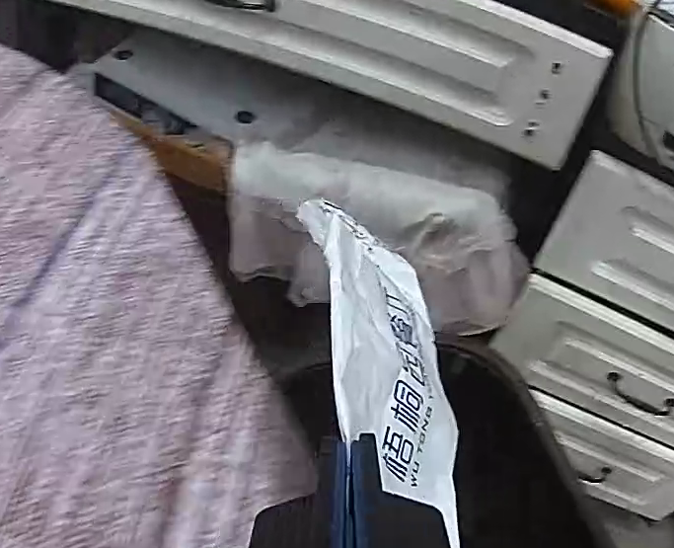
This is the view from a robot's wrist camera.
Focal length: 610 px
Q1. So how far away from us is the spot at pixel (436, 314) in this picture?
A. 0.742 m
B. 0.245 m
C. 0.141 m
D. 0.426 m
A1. A

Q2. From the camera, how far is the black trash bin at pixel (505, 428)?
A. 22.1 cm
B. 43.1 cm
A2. B

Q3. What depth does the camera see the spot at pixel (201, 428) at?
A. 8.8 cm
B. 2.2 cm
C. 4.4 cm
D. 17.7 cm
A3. D

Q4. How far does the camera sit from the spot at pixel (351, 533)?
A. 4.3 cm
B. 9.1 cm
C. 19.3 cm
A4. B

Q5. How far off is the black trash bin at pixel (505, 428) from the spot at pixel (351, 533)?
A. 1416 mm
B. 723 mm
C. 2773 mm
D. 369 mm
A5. D

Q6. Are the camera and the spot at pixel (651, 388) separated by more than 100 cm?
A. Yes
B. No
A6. B

